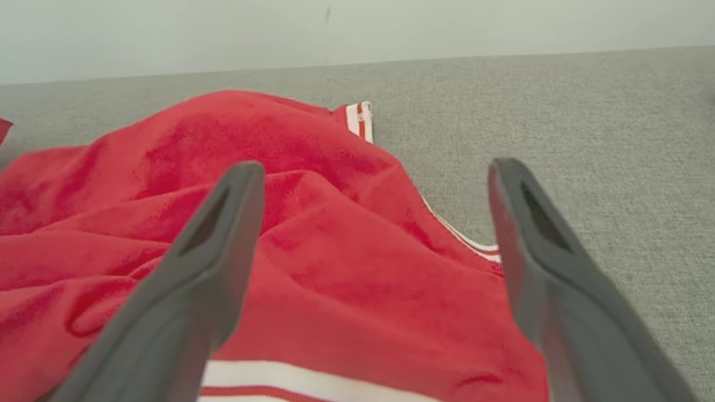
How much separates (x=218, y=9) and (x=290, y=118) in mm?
395

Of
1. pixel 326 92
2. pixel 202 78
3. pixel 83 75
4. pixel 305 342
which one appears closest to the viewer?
pixel 305 342

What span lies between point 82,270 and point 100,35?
20.78 inches

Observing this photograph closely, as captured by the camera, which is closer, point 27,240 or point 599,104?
point 27,240

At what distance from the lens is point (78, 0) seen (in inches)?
25.75

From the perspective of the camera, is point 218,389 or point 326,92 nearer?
point 218,389

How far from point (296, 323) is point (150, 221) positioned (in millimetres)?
98

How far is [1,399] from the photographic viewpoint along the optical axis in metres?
0.204

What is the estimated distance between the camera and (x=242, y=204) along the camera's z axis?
0.099m

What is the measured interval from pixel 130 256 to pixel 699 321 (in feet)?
0.761

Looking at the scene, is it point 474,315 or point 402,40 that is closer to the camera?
point 474,315

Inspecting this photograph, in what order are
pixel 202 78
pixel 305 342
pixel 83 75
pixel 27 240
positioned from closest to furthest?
pixel 305 342 < pixel 27 240 < pixel 202 78 < pixel 83 75

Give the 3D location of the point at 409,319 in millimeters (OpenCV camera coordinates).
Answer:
(19, 44, 211)

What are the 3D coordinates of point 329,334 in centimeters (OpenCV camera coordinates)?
(-1.0, 4.7, 20.3)

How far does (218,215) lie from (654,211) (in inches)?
9.27

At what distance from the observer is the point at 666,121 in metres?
0.327

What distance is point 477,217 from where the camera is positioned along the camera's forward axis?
0.896 feet

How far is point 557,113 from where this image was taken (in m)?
0.348

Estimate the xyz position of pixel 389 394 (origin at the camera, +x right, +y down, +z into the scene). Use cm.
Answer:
(1.1, 6.7, 19.9)

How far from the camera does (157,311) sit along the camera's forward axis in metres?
0.079

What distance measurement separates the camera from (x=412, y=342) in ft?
0.658

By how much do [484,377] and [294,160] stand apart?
146 mm

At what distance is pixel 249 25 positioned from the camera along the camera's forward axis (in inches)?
25.13
